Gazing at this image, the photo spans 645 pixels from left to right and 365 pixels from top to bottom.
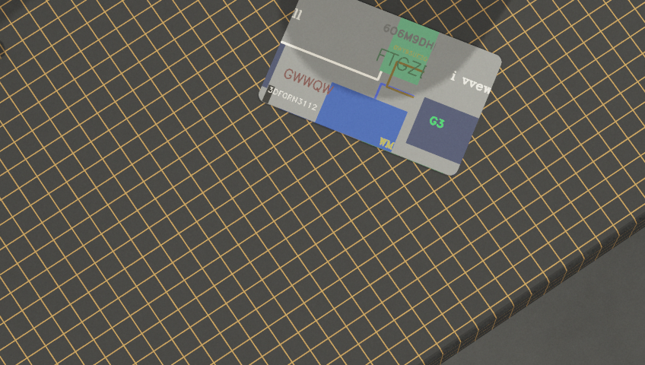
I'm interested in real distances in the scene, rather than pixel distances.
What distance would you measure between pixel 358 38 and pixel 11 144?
0.146 m

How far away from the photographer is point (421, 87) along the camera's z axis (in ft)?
3.284

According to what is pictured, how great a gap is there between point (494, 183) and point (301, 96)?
0.085 meters

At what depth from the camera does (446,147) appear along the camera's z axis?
995 mm

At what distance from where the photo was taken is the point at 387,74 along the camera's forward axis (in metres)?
1.002

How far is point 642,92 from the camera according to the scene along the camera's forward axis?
1.001m

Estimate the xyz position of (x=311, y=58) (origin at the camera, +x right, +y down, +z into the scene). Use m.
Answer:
(-0.004, -0.050, 1.004)

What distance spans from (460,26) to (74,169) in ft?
0.546

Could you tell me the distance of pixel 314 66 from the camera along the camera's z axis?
3.291 ft

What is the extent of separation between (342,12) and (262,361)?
14.7 centimetres

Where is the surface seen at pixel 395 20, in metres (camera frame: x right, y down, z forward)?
(0.030, -0.066, 1.007)

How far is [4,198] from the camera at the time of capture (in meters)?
0.991

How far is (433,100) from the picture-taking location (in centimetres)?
100.0

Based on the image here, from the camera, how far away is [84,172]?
0.994 meters
